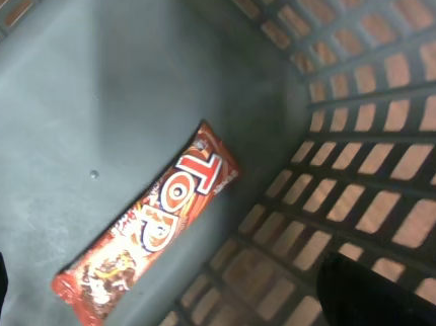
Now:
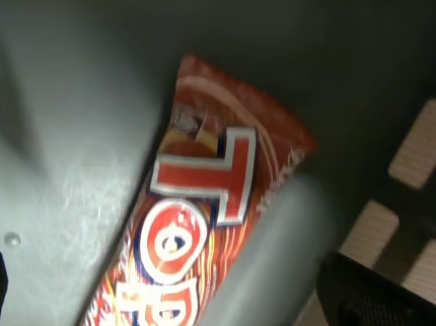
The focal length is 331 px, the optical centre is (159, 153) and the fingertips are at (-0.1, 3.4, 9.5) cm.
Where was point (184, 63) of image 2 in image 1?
[202, 125]
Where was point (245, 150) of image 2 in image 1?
[217, 163]
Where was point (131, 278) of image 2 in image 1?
[153, 203]
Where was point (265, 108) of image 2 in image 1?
[226, 153]
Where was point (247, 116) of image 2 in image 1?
[220, 153]
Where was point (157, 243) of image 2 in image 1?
[171, 189]
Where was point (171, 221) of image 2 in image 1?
[181, 181]
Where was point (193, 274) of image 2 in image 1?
[177, 214]
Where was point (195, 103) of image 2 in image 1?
[204, 140]
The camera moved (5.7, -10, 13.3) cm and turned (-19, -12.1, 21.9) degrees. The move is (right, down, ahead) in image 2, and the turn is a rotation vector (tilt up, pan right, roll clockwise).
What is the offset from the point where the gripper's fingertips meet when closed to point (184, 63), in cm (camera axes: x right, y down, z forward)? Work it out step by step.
Same point in image 1: (202, 125)
Lens distortion: small
Without the rotation = (202, 125) rotated by (19, 12.1, -21.9) degrees = (244, -27)
Parallax in y = -27 - 63 = -90 px
Pixels from centre = -27 - 153 = -180 px
Depth = (focal length * move down - pixels from centre * move ahead) / parallax = (331 * (-10) - (-180) * 13.3) / (-90) = (-3310 - (-2394)) / (-90) = -916 / (-90) = 10.2 cm
Right of the camera = (x - centre x) * depth / focal length = (184 - 159) * 10.2 / 331 = 0.8 cm
Down from the camera = (y - centre y) * depth / focal length = (63 - 153) * 10.2 / 331 = -2.8 cm
Offset = (right, down, depth) - fingertips = (0.8, -2.8, 10.2) - (-0.1, 3.4, 9.5) = (0.9, -6.2, 0.7) cm
Between the fingers? no
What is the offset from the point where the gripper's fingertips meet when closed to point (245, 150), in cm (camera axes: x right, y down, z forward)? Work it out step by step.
Same point in image 1: (217, 163)
Lens distortion: small
Without the rotation = (217, 163) rotated by (19, 12.1, -21.9) degrees = (275, 9)
Parallax in y = 9 - 150 = -141 px
Pixels from centre = 9 - 153 = -144 px
Depth = (focal length * move down - pixels from centre * move ahead) / parallax = (331 * (-10) - (-144) * 13.3) / (-141) = (-3310 - (-1915.2)) / (-141) = -1394.8 / (-141) = 9.9 cm
Right of the camera = (x - centre x) * depth / focal length = (245 - 159) * 9.9 / 331 = 2.6 cm
Down from the camera = (y - centre y) * depth / focal length = (150 - 153) * 9.9 / 331 = -0.1 cm
Offset = (right, down, depth) - fingertips = (2.6, -0.1, 9.9) - (-0.1, 3.4, 9.5) = (2.7, -3.5, 0.4) cm
Between the fingers? no
